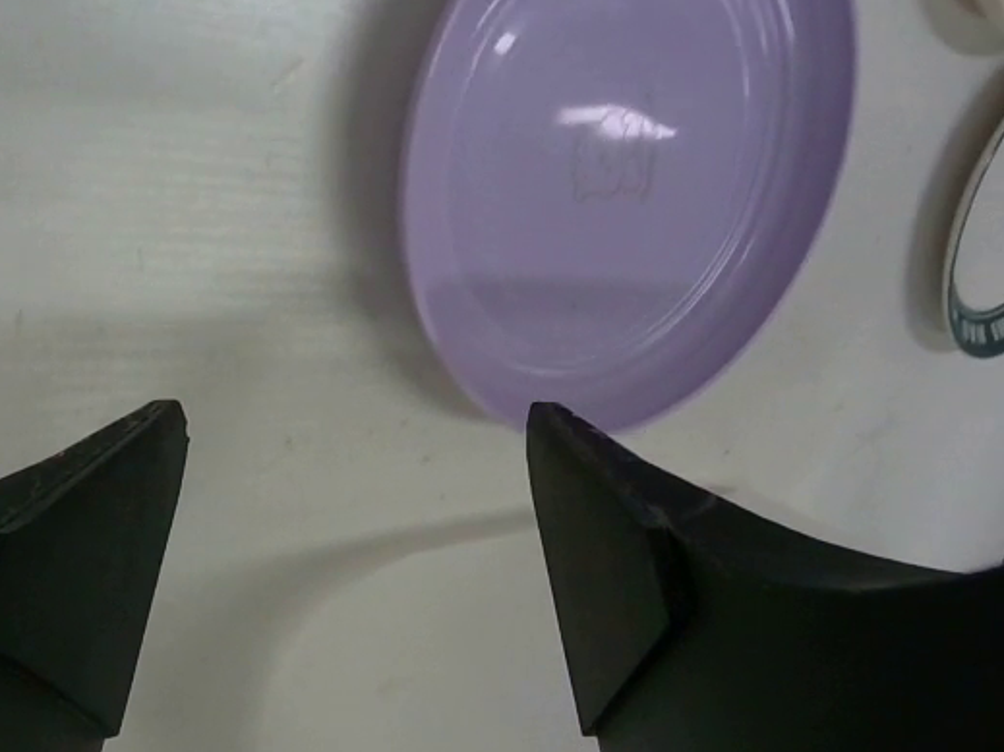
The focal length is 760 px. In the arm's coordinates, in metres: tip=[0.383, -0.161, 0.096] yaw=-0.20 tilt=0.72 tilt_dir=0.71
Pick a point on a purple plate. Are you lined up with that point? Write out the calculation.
Purple plate: pixel (633, 116)
Going straight down, the gripper lands at: (236, 307)
Offset right in the image ~ 0.146 m
Offset up in the image ~ 0.049 m
Image right, in the arm's axes = (cos(yaw), sin(yaw)) = (cos(-0.20), sin(-0.20)) = (0.980, -0.199)
Image up, in the arm's axes = (-sin(yaw), cos(yaw)) = (0.199, 0.980)
Move = offset right * image right + offset up * image up = 0.146 * (0.980, -0.199) + 0.049 * (0.199, 0.980) = (0.153, 0.019) m
Target = tip + move = (0.383, -0.161) + (0.153, 0.019) = (0.536, -0.142) m
Length of the move = sqrt(0.153**2 + 0.019**2) = 0.154 m
Lined up (within 0.02 m)? 0.154 >= 0.02, so no
